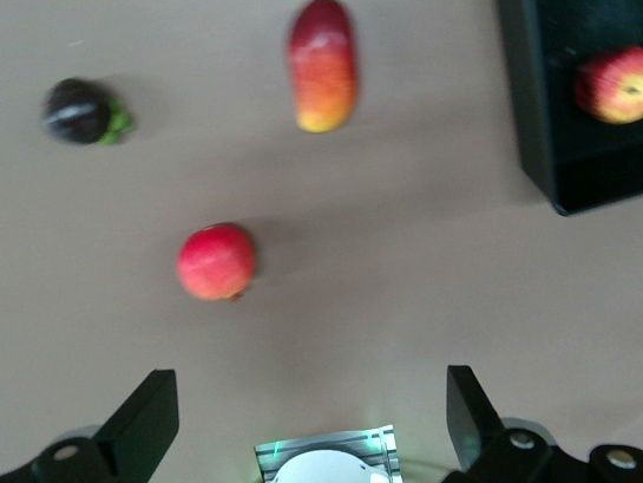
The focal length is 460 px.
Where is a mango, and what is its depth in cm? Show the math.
Location: (322, 64)
Edge pixels: (313, 0), (331, 129)
Size in the image = √((331 - 313)² + (129 - 0)²) = 130 px
True size ≈ 11.4 cm
Distance = focal length × true size / size in the image = 460 × 11.4 / 130 = 40.3 cm
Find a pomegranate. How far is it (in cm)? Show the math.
Location: (216, 260)
Edge pixels: (177, 268), (256, 255)
Size in the image = √((256 - 177)² + (268 - 255)²) = 80 px
True size ≈ 8.2 cm
Distance = focal length × true size / size in the image = 460 × 8.2 / 80 = 47.1 cm
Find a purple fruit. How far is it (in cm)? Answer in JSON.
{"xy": [77, 110], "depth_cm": 41.1}
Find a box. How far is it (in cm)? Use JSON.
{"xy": [529, 93], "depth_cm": 41.1}
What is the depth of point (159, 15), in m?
0.432
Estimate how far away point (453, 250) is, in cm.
53.5
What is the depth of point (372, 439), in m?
0.635
